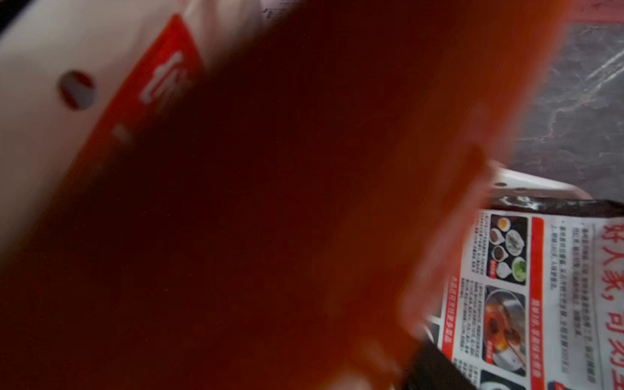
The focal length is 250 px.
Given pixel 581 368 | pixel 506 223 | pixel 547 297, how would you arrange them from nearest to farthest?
pixel 581 368 < pixel 547 297 < pixel 506 223

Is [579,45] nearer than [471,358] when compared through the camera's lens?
No

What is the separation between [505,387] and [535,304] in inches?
2.12

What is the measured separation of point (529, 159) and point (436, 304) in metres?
0.220

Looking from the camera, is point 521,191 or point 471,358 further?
point 521,191

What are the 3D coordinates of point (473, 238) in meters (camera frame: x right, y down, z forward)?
(0.127, 0.032, 0.210)

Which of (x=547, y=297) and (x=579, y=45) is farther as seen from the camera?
(x=579, y=45)

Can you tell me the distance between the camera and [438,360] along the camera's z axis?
0.073 m

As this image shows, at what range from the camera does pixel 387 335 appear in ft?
0.225

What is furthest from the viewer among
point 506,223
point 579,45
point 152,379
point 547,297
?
point 579,45

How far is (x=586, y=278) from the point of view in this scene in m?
0.171

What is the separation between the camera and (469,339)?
0.185 metres

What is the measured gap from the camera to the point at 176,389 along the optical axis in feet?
0.220

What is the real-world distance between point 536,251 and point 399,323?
0.181 metres

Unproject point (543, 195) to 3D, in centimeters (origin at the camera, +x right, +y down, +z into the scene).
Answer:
(17.7, 0.0, 20.4)

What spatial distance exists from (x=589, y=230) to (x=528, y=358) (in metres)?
0.090

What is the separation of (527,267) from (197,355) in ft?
0.723

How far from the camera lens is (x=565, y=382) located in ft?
0.525

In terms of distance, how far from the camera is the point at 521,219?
20.2 cm

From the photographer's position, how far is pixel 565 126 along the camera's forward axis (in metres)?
0.316

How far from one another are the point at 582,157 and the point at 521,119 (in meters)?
0.071

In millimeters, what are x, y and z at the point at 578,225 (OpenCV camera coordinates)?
(183, 19, 186)

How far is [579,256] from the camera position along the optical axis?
0.587 feet
